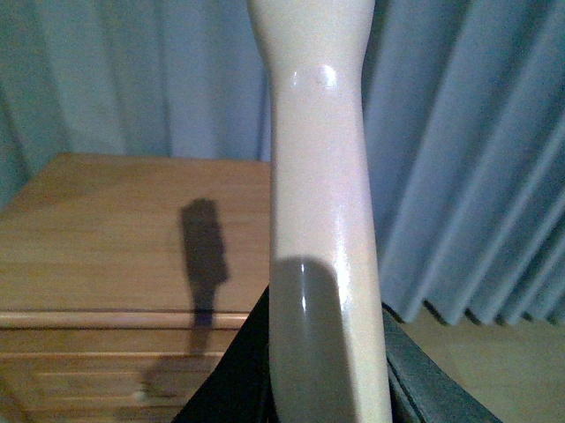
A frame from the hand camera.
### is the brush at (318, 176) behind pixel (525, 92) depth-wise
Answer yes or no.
no

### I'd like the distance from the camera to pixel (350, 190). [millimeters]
78 mm

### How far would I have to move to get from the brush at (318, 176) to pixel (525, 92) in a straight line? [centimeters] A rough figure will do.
69 cm

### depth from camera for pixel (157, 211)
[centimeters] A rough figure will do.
55 cm

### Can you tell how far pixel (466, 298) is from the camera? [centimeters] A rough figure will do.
86 cm

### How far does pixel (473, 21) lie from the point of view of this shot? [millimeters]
555 mm

